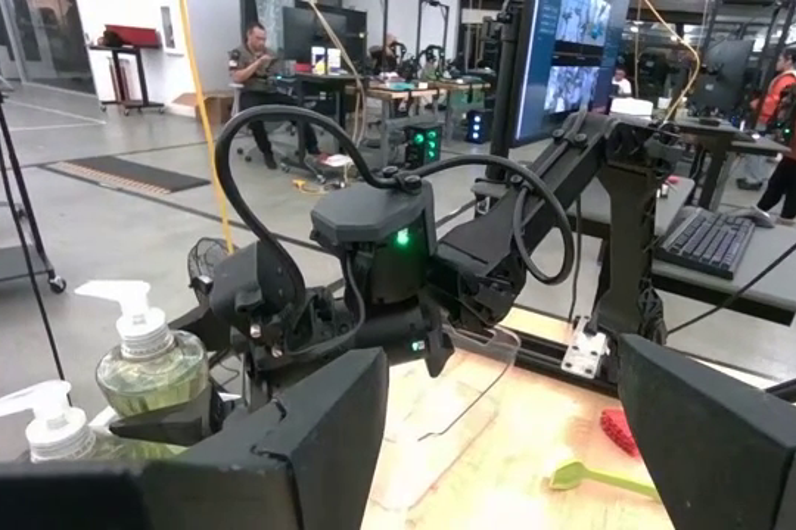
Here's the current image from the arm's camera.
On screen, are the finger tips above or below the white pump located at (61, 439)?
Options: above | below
above

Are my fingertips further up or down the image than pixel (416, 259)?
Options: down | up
down

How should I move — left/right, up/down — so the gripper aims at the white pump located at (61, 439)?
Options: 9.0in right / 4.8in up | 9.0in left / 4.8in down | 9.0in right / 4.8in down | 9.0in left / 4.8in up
9.0in left / 4.8in down

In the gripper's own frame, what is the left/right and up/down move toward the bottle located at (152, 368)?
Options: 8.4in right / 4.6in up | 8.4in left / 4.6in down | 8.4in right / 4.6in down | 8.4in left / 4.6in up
8.4in left / 4.6in down

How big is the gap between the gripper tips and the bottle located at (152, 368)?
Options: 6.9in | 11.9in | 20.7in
11.9in

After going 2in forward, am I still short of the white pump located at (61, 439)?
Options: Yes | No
Yes

